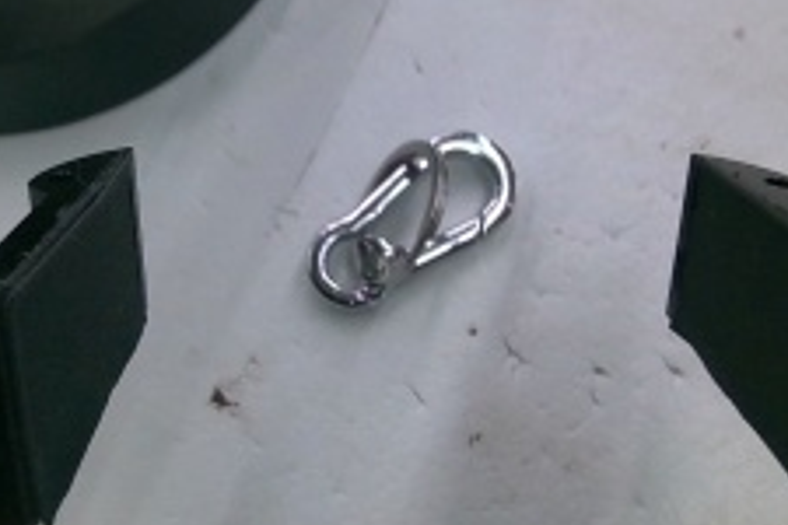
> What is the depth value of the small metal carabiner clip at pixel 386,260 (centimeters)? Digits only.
15.4
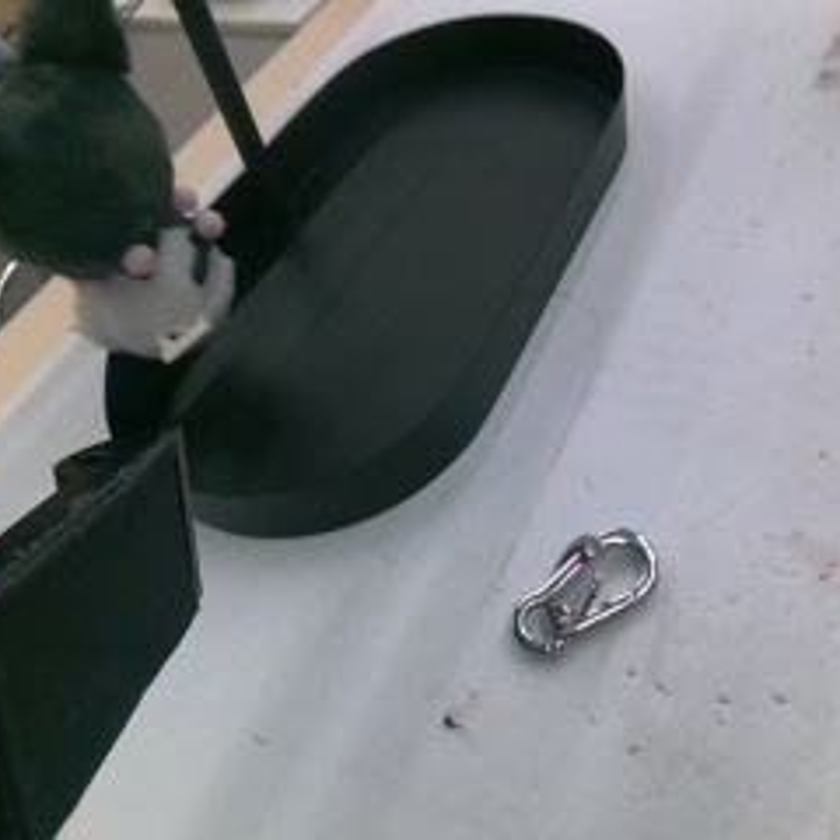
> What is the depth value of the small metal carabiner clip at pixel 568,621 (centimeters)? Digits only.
22.0
